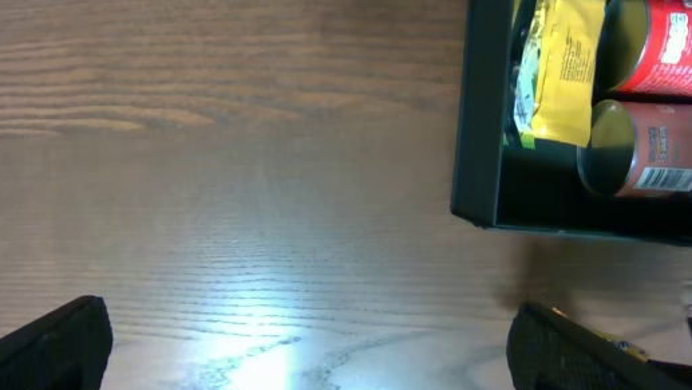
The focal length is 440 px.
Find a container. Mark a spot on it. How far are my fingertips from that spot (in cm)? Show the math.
Where the fingertips would meet: pixel (301, 320), depth ≈ 9.5 cm
Container: pixel (655, 154), depth ≈ 27.4 cm
Ahead = object depth - fingertip depth = 27.4 - 9.5 = 17.9 cm
Right of the fingertips ≈ 22.3 cm
Down from the fingertips ≈ -4.1 cm
Distance = sqrt(ahead^2 + right^2 + down^2) = sqrt(17.9^2 + 22.3^2 + (-4.1)^2) = 28.9 cm
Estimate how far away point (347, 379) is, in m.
0.36
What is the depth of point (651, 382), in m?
0.06
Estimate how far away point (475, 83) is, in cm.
32.4
